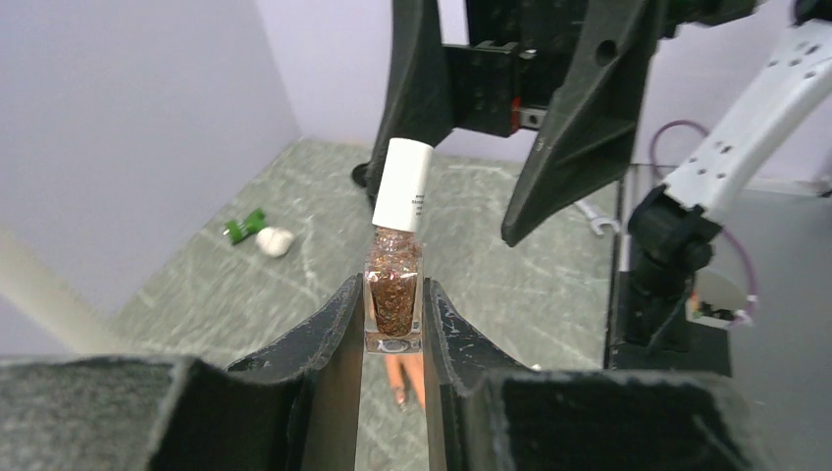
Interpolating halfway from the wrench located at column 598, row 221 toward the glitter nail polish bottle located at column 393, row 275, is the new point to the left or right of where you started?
left
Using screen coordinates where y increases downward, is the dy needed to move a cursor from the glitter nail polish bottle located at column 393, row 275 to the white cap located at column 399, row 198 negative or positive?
negative
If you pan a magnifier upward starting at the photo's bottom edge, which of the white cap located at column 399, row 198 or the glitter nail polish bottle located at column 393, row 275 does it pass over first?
the glitter nail polish bottle
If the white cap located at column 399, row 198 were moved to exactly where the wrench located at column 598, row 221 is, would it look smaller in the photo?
yes
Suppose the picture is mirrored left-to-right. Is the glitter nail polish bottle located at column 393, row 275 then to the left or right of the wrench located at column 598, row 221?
right
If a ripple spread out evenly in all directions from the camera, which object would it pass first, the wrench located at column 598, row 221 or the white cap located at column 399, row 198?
the white cap
